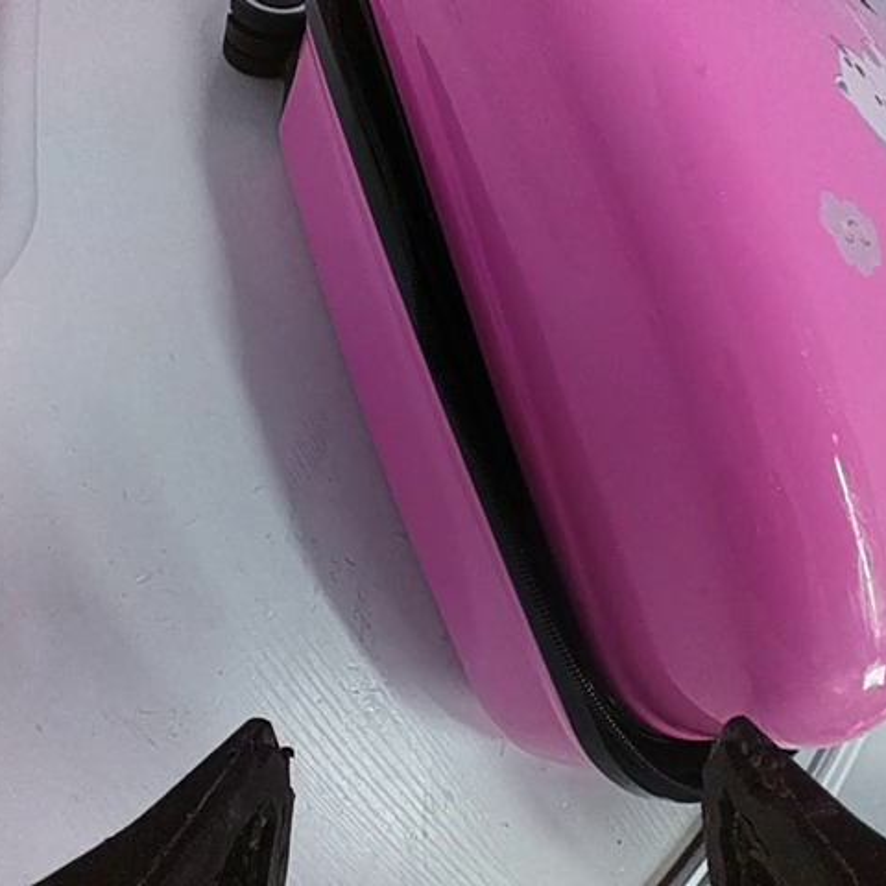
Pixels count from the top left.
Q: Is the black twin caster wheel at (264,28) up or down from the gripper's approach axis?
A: up
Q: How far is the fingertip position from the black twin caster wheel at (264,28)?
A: 35.2 centimeters
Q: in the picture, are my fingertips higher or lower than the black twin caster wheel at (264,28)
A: lower
